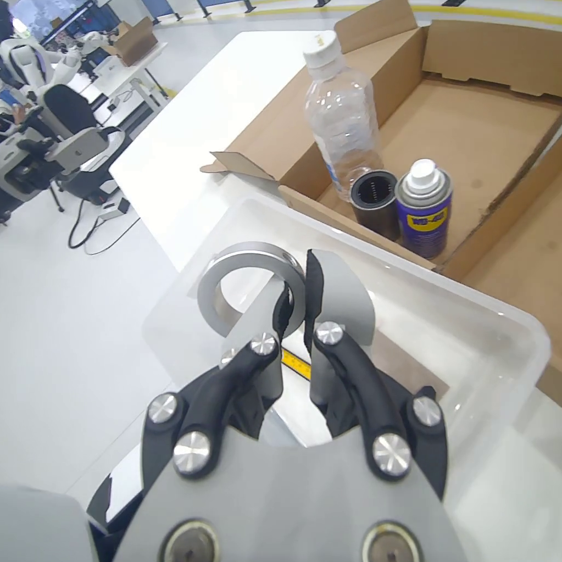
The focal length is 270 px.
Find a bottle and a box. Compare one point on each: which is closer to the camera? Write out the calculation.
Bottle: pixel (340, 114), depth ≈ 23.5 cm
Box: pixel (469, 140), depth ≈ 31.5 cm
Compare the depths: 23.5 < 31.5
Closer to the camera: bottle
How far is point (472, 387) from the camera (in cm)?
22.0
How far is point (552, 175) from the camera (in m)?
0.251
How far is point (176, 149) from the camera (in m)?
0.635
